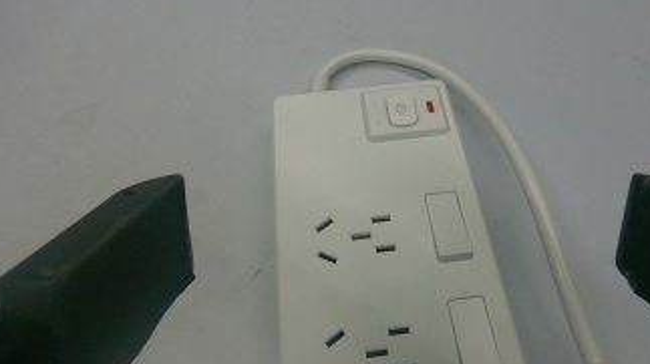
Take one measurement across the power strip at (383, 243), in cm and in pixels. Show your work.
Actual size ~ 8.3 cm
Endpoints: (279, 248), (488, 240)
Size in the image = sqrt((488 - 279)**2 + (248 - 240)**2) = 209 px
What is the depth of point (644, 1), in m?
0.280
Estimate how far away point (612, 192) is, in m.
0.213
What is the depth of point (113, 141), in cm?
22.8
